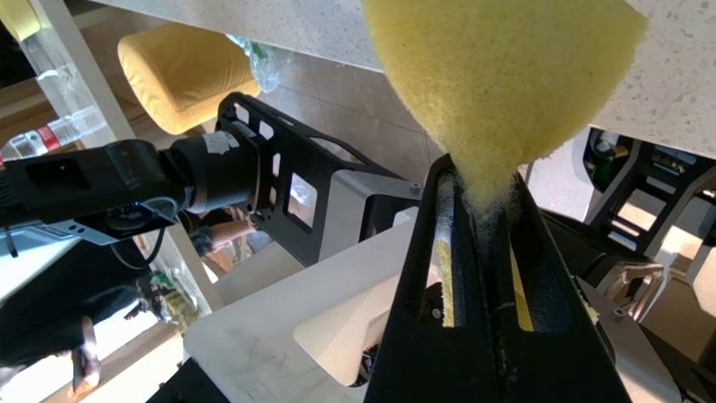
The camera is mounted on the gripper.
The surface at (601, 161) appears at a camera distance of 38.8 in.
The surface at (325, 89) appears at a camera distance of 79.7 in.
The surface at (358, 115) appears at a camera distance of 76.2 in.
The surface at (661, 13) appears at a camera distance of 8.3 in.
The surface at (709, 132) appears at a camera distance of 8.7 in.
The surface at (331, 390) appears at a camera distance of 11.9 in.
